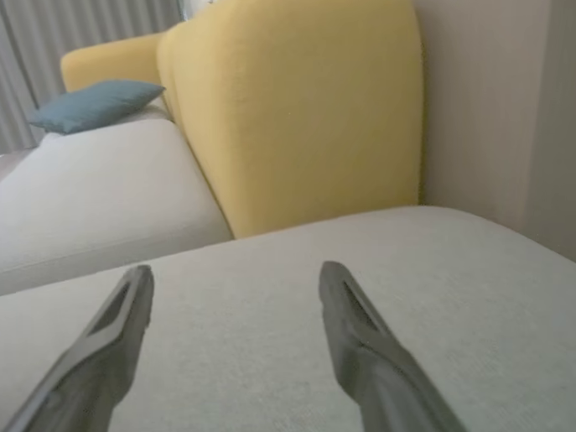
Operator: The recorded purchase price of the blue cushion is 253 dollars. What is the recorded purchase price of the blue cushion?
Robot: 253 dollars
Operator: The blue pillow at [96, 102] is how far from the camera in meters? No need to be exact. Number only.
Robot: 1.6
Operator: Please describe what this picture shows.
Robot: The picture shows two gray gripper fingers above a pale, flat surface, with a yellow and light gray upholstered seat holding a blue cushion behind them, beside a plain wall and a gray curtain.
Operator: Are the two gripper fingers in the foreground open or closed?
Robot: Open
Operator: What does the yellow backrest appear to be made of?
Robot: It appears to be padded and upholstered in fabric.
